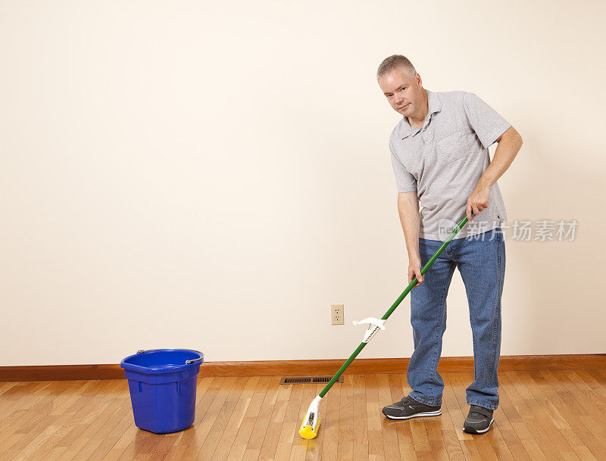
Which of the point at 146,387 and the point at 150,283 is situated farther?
the point at 150,283

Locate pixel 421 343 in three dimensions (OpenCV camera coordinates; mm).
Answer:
(464, 442, 2453)

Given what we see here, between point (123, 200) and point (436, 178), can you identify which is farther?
point (123, 200)

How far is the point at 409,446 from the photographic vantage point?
7.25 ft

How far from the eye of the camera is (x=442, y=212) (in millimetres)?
2301

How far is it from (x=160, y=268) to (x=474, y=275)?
1.55 metres

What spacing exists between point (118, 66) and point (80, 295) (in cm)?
114

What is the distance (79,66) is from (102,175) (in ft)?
1.74

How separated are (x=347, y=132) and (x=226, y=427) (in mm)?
1429

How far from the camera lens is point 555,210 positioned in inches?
117

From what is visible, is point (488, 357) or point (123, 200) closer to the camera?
point (488, 357)

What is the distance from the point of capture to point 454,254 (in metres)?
2.32

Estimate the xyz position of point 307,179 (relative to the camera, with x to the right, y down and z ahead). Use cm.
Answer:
(2, -25, 300)

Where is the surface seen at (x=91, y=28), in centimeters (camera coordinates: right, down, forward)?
(-101, -96, 297)

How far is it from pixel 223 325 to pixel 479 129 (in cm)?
159

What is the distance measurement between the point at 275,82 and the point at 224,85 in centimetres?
24

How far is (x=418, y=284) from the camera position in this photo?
238 centimetres

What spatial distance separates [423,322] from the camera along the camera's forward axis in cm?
244

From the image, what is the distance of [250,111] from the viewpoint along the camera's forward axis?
2980 millimetres

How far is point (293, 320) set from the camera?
309 cm

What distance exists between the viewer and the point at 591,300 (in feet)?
9.93
